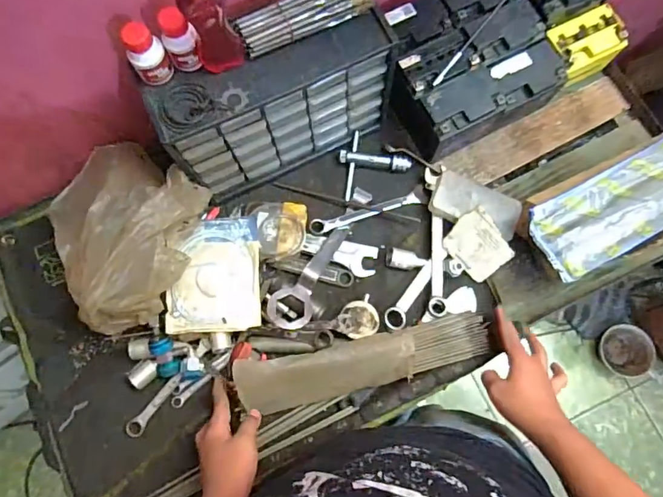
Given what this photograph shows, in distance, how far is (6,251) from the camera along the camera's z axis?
0.701m

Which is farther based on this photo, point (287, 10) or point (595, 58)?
point (595, 58)

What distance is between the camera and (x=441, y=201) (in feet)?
2.250

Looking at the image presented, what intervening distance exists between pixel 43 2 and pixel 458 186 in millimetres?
548

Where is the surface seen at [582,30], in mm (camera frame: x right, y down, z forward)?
(369, -321, 696)

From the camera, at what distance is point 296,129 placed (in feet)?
2.094

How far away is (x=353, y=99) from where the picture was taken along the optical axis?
62.6 cm

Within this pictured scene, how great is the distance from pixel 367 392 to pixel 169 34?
50.6cm

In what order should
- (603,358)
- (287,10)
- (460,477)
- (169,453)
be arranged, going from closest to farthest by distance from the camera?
(460,477) → (287,10) → (169,453) → (603,358)

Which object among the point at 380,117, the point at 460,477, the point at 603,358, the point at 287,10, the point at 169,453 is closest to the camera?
the point at 460,477

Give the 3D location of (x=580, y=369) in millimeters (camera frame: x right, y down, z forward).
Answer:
(731, 356, 1398)

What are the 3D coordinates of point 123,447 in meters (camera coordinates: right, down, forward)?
(-0.281, 0.269, 0.638)

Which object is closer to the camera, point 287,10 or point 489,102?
point 287,10

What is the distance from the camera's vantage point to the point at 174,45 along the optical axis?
1.669 ft

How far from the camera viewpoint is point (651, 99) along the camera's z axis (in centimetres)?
139.5

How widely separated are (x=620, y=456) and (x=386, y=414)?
105.4cm

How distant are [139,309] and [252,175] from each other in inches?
9.97

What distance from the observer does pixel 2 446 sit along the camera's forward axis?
4.360 feet

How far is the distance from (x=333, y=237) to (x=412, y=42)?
301 millimetres

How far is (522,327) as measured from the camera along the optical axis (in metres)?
0.651

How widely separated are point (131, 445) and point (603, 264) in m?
0.681

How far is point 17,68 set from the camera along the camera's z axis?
0.530m
